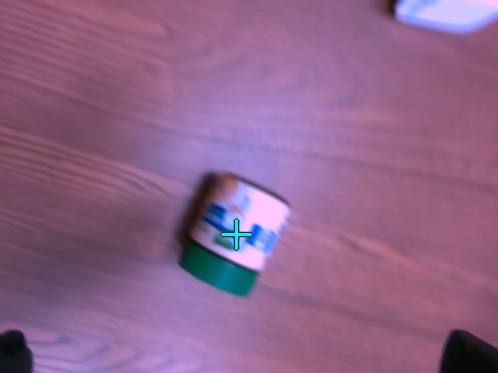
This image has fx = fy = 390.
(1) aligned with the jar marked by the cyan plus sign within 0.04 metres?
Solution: no
